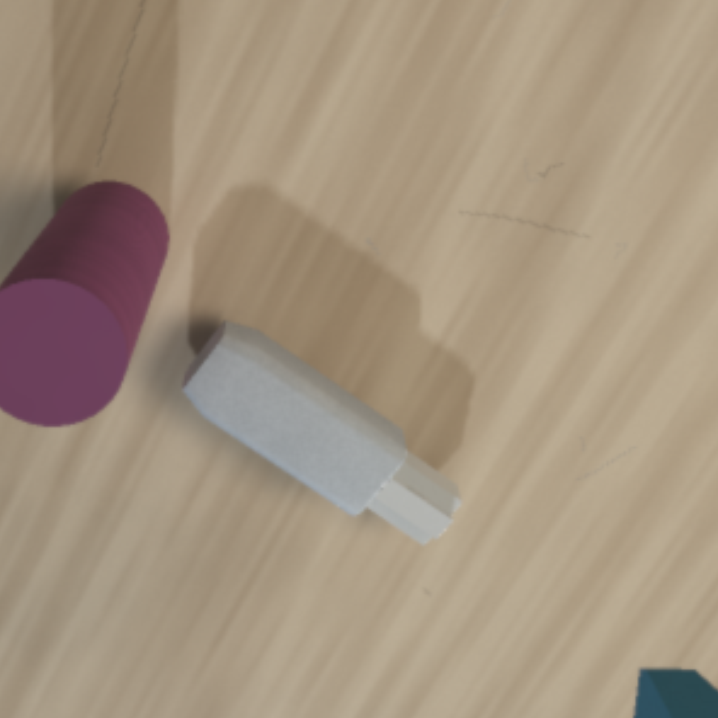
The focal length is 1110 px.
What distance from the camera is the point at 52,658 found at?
0.234 m

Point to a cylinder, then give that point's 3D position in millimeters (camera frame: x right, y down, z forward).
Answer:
[71,309], at (-38, -7, 146)

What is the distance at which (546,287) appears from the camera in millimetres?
210

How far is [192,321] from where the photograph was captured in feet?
0.683

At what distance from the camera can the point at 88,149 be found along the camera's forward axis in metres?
0.195

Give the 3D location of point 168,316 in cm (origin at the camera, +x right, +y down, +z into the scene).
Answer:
(-3.6, -0.8, 20.8)

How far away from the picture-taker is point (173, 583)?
229 mm

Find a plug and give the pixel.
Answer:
[316, 432]

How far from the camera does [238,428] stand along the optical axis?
20.3 centimetres

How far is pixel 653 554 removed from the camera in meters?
0.233

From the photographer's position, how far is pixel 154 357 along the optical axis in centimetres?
21.1

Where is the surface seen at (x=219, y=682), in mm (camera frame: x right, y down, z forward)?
(-30, 67, 239)
